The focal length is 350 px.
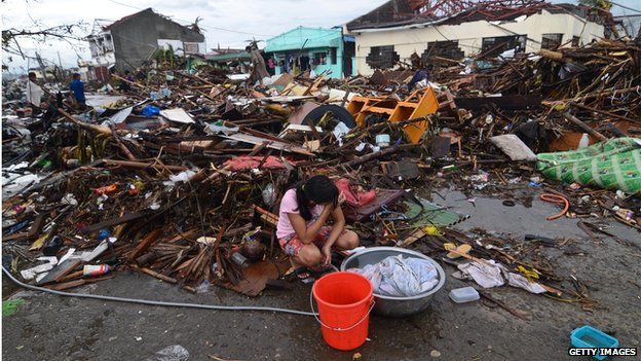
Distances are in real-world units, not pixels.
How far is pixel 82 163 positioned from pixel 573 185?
8785 millimetres

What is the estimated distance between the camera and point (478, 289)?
333 centimetres

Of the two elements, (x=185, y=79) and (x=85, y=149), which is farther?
(x=185, y=79)

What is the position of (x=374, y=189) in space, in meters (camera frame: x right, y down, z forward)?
(0.77, 0.13, 4.96)

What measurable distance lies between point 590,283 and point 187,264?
4.12m

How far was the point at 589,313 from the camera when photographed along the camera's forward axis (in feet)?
9.76

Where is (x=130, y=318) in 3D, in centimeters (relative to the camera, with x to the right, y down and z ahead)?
(-172, 125, 314)

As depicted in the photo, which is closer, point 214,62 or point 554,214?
point 554,214

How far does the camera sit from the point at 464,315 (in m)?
2.99

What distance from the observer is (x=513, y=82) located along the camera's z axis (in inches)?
411

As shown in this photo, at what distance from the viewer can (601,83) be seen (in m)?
8.70

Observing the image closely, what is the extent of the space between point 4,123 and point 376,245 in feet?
39.0

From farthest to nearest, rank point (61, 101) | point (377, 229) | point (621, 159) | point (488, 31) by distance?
point (488, 31)
point (61, 101)
point (621, 159)
point (377, 229)

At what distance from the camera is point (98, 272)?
12.3 feet

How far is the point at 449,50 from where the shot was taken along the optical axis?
68.9 ft

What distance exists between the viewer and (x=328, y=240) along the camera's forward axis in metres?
3.39

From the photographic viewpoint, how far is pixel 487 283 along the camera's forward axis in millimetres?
3373

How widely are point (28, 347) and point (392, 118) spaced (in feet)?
21.3

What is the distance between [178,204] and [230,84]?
11.2 m

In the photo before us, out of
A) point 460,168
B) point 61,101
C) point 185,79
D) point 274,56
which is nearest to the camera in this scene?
point 460,168

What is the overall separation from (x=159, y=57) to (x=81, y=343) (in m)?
29.6

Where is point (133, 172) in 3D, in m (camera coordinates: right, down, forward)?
(-3.04, -0.13, 5.62)

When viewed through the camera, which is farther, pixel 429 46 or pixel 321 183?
pixel 429 46
